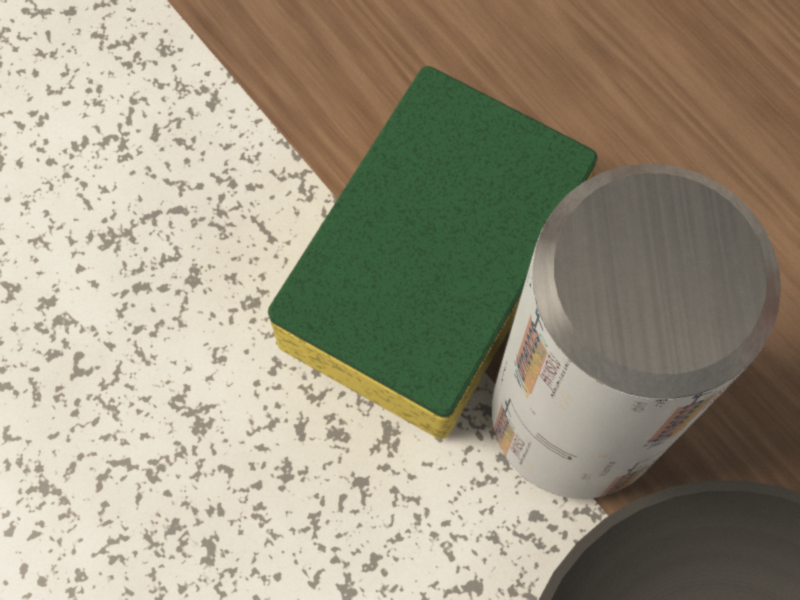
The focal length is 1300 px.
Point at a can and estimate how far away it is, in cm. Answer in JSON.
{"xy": [630, 325], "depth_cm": 27.0}
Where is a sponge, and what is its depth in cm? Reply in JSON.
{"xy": [428, 251], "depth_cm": 38.0}
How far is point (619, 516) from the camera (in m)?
0.366
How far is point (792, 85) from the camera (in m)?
0.437
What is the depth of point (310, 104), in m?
0.434
